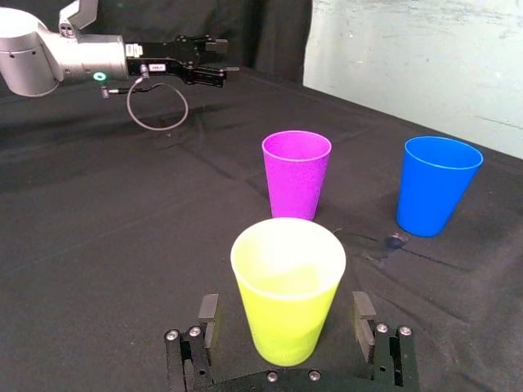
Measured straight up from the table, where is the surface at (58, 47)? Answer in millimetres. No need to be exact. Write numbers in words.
one hundred forty-one millimetres
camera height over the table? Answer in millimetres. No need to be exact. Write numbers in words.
two hundred twelve millimetres
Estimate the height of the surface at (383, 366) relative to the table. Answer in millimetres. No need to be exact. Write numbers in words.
ninety-one millimetres
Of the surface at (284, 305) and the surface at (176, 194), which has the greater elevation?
the surface at (284, 305)
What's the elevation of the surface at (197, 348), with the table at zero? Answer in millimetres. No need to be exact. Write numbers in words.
eighty-nine millimetres
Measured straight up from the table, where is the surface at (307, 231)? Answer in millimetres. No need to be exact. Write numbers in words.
seventy-nine millimetres
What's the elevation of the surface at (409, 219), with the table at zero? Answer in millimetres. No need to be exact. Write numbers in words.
seventeen millimetres
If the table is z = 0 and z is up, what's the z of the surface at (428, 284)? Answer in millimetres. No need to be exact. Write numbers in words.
zero millimetres
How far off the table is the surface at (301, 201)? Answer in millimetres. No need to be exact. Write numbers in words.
thirty-eight millimetres
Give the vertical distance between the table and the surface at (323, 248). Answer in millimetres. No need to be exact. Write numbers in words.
seventy-five millimetres
